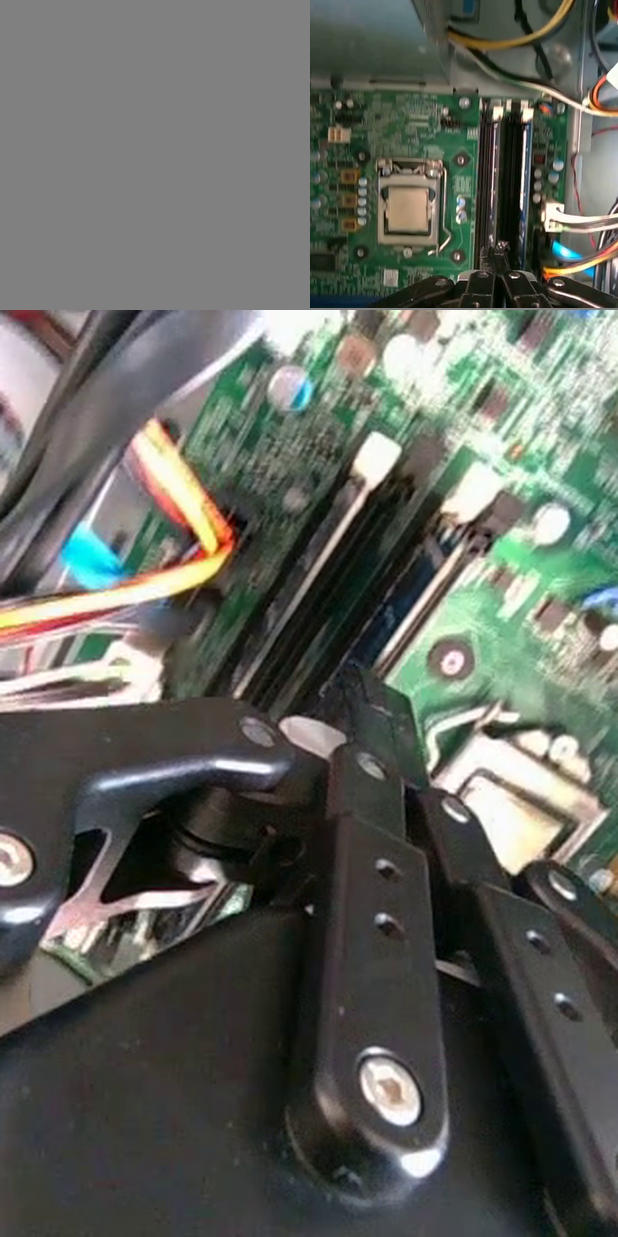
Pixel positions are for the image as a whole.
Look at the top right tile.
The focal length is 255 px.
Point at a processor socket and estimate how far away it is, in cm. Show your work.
Pixel: (407, 205)
Edge pixels: (411, 158), (411, 246)
Size in the image = 246 − 158 = 88 px
Physical size ≈ 6.7 cm
Depth = focal length × physical size / size in the image = 255 × 6.7 / 88 = 19.4 cm
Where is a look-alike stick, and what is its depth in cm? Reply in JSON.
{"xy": [521, 179], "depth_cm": 17.8}
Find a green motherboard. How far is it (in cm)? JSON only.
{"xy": [415, 121], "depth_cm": 19.4}
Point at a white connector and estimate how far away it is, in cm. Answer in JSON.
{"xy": [551, 215], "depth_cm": 17.5}
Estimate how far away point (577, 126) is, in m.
0.205
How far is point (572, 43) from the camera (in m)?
0.203
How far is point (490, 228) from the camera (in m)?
0.187
